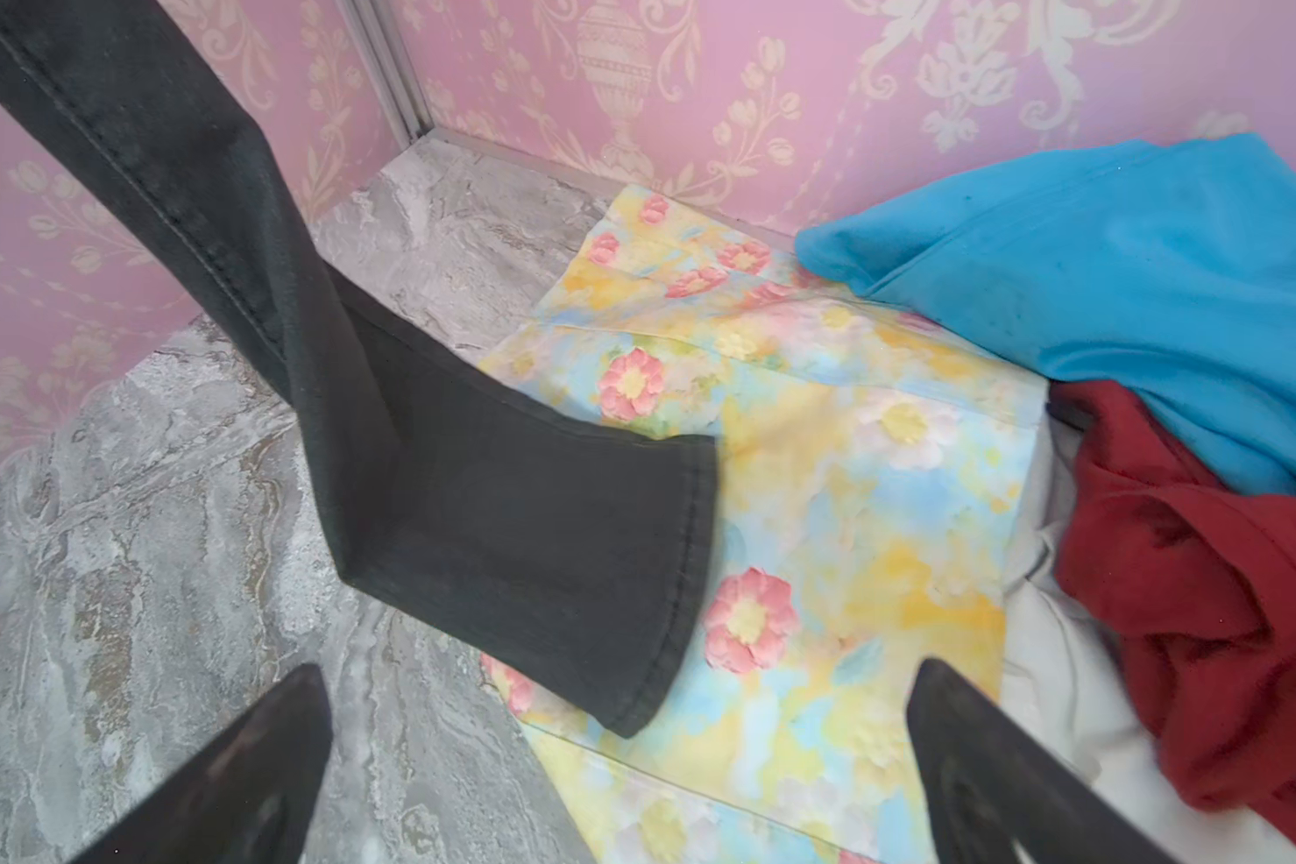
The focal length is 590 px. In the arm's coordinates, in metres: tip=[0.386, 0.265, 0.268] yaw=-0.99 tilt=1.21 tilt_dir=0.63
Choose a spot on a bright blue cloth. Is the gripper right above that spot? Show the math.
Bright blue cloth: pixel (1131, 263)
Going straight down, the gripper lands at: (676, 844)
Error right in the picture ≈ 0.251 m
Error up in the picture ≈ 0.202 m
Picture right, in the arm's axes = (cos(yaw), sin(yaw)) = (cos(-0.99), sin(-0.99)) = (0.549, -0.836)
Picture up, in the arm's axes = (-sin(yaw), cos(yaw)) = (0.836, 0.549)
Move = error right * picture right + error up * picture up = 0.251 * (0.549, -0.836) + 0.202 * (0.836, 0.549) = (0.307, -0.099) m
New position = tip + move = (0.386, 0.265) + (0.307, -0.099) = (0.693, 0.166) m
Distance to move = sqrt(0.307^2 + (-0.099)^2) = 0.323 m
Lined up (within 0.02 m)? 0.323 >= 0.02, so no
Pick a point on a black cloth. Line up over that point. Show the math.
Black cloth: pixel (524, 526)
Going straight down, the gripper lands at: (676, 844)
Error right in the picture ≈ -0.075 m
Error up in the picture ≈ 0.137 m
Picture right, in the arm's axes = (cos(yaw), sin(yaw)) = (cos(-0.99), sin(-0.99)) = (0.549, -0.836)
Picture up, in the arm's axes = (-sin(yaw), cos(yaw)) = (0.836, 0.549)
Move = error right * picture right + error up * picture up = -0.075 * (0.549, -0.836) + 0.137 * (0.836, 0.549) = (0.073, 0.138) m
New position = tip + move = (0.386, 0.265) + (0.073, 0.138) = (0.459, 0.403) m
Distance to move = sqrt(0.073^2 + 0.138^2) = 0.156 m
Lined up to begin with (within 0.02 m)? 0.156 >= 0.02, so no
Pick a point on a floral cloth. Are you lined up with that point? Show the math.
Floral cloth: pixel (874, 427)
Going straight down, the gripper lands at: (676, 844)
Error right in the picture ≈ 0.121 m
Error up in the picture ≈ 0.156 m
Picture right, in the arm's axes = (cos(yaw), sin(yaw)) = (cos(-0.99), sin(-0.99)) = (0.549, -0.836)
Picture up, in the arm's axes = (-sin(yaw), cos(yaw)) = (0.836, 0.549)
Move = error right * picture right + error up * picture up = 0.121 * (0.549, -0.836) + 0.156 * (0.836, 0.549) = (0.197, -0.016) m
New position = tip + move = (0.386, 0.265) + (0.197, -0.016) = (0.583, 0.249) m
Distance to move = sqrt(0.197^2 + (-0.016)^2) = 0.198 m
Lined up (within 0.02 m)? 0.198 >= 0.02, so no
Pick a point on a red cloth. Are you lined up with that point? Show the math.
Red cloth: pixel (1271, 602)
Going straight down, the gripper lands at: (676, 844)
Error right in the picture ≈ 0.238 m
Error up in the picture ≈ 0.058 m
Picture right, in the arm's axes = (cos(yaw), sin(yaw)) = (cos(-0.99), sin(-0.99)) = (0.549, -0.836)
Picture up, in the arm's axes = (-sin(yaw), cos(yaw)) = (0.836, 0.549)
Move = error right * picture right + error up * picture up = 0.238 * (0.549, -0.836) + 0.058 * (0.836, 0.549) = (0.179, -0.167) m
New position = tip + move = (0.386, 0.265) + (0.179, -0.167) = (0.565, 0.098) m
Distance to move = sqrt(0.179^2 + (-0.167)^2) = 0.245 m
Lined up (within 0.02 m)? 0.245 >= 0.02, so no
